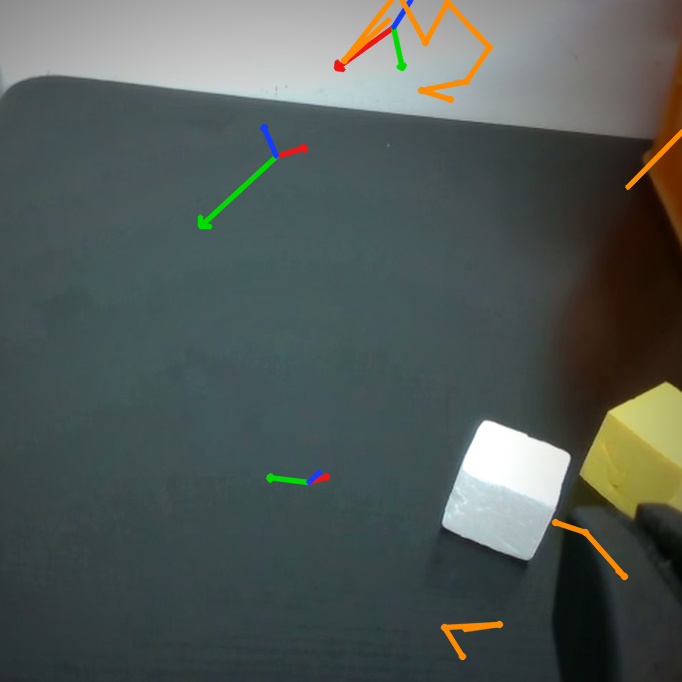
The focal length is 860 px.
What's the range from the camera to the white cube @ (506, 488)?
0.319 meters.
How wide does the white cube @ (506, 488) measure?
0.037 meters.
